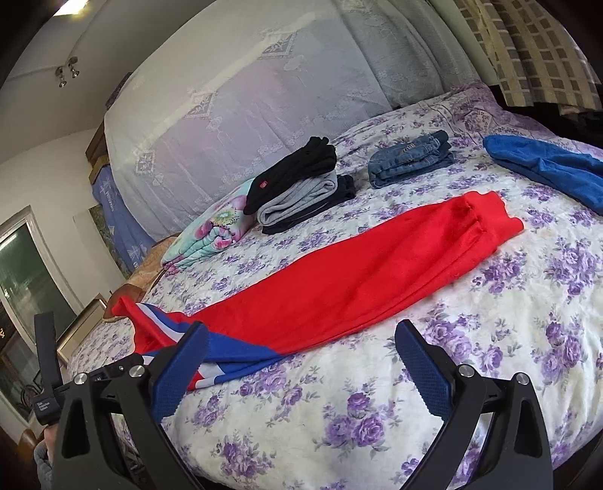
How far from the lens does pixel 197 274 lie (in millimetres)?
641

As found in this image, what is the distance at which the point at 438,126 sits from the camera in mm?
567

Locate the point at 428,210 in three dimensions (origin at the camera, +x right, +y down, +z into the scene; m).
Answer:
(0.165, -0.061, 0.270)

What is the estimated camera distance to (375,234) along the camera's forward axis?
300mm

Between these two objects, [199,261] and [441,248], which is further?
[199,261]

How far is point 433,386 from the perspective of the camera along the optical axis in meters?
0.07

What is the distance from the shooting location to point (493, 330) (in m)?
0.13

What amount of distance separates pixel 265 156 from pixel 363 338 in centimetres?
93.4

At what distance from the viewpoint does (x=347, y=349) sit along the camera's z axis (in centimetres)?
19.3

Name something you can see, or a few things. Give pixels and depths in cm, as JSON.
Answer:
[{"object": "cuffs", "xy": [486, 215], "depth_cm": 19.6}]

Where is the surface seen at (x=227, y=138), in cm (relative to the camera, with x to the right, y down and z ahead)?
(-34.3, -53.9, 92.1)

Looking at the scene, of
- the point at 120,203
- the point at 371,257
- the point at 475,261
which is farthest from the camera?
the point at 120,203

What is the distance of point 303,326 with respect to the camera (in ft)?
0.78

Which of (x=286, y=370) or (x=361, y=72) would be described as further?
(x=361, y=72)

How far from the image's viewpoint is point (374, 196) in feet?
1.67

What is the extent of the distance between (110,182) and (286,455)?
77.61 inches

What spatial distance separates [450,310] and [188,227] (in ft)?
3.38

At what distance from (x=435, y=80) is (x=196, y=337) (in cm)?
105.2
